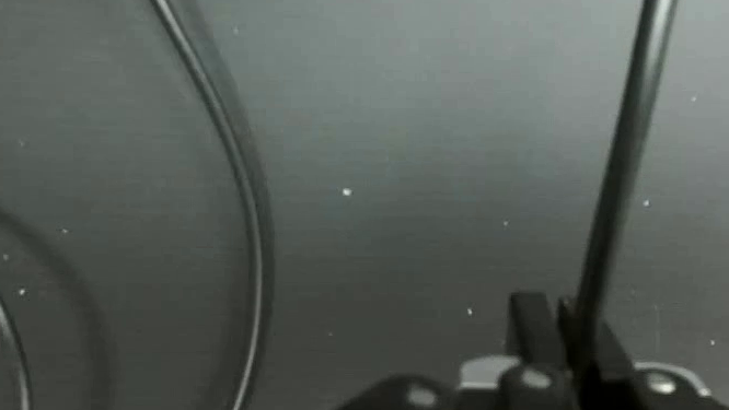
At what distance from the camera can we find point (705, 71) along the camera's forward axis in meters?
0.254

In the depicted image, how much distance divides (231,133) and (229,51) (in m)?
0.026

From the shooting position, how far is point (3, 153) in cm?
27.9

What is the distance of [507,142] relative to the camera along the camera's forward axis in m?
0.264

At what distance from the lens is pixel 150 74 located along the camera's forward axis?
0.882 ft

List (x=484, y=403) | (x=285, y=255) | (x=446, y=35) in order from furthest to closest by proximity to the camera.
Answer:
(x=285, y=255) → (x=446, y=35) → (x=484, y=403)

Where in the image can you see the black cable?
[650,59]

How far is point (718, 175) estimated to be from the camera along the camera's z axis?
26.1cm

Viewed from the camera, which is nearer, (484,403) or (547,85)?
(484,403)

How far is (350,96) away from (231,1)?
1.87 inches

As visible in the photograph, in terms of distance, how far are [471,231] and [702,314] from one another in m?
0.086

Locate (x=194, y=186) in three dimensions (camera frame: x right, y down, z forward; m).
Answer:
(-0.057, -0.006, 0.276)

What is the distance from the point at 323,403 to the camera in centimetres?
28.9

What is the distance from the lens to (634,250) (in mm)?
268

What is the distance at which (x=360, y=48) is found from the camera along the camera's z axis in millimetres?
262

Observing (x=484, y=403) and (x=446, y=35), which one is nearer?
(x=484, y=403)

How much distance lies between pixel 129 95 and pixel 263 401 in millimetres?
116

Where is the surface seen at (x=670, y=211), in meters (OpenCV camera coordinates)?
(0.103, 0.002, 0.264)
